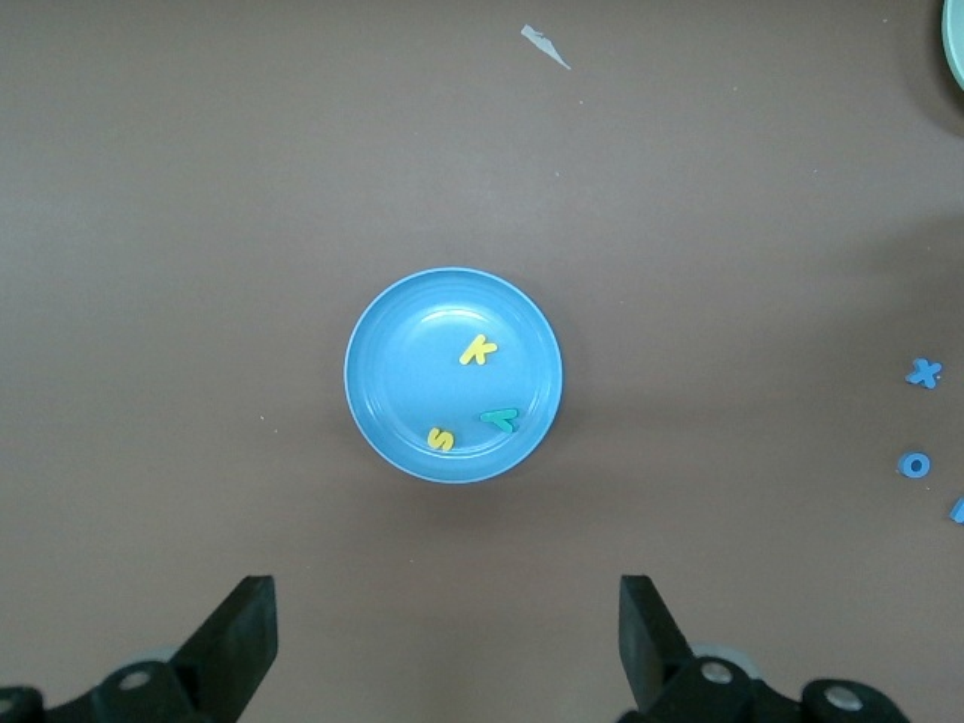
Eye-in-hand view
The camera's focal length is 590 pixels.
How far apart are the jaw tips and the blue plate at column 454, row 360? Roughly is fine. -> It measures 15 in.
